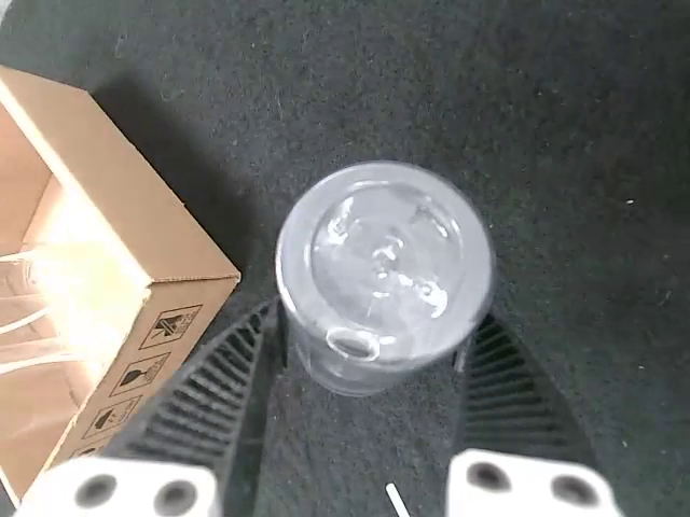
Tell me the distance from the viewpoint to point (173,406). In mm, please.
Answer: 94 mm
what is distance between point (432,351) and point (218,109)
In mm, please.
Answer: 173 mm
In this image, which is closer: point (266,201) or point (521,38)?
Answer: Point (521,38)
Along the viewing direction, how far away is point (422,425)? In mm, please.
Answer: 185 mm
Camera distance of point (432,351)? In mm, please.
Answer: 104 mm
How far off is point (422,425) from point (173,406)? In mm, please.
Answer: 116 mm
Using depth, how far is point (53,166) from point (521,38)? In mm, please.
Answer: 193 mm
